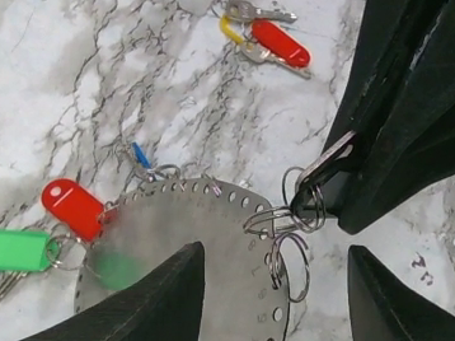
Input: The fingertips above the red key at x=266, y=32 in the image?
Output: nope
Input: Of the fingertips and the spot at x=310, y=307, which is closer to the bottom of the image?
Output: the spot at x=310, y=307
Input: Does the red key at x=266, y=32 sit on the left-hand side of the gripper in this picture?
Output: yep
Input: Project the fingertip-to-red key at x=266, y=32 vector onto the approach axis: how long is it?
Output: 0.237 m
